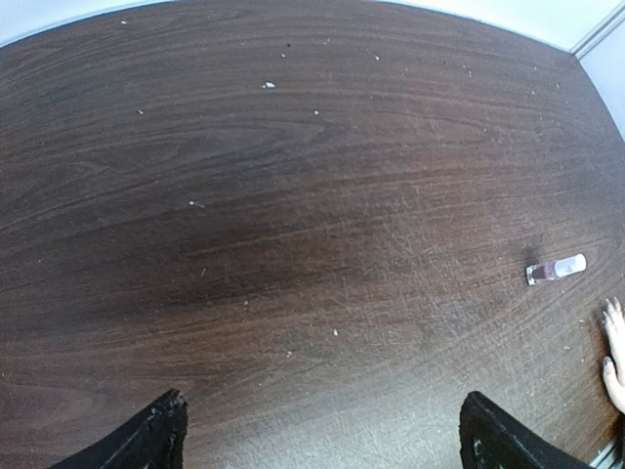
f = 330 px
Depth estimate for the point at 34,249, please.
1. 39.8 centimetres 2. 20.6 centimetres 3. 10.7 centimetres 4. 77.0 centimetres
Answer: 2
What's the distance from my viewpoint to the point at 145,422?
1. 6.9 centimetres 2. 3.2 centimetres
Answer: 1
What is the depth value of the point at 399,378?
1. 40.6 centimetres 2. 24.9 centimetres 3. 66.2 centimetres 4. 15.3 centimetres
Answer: 2
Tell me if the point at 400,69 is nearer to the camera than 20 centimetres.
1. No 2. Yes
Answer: 1
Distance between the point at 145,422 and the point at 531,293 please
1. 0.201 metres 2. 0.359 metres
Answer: 2
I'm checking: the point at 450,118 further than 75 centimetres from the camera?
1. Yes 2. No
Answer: 2
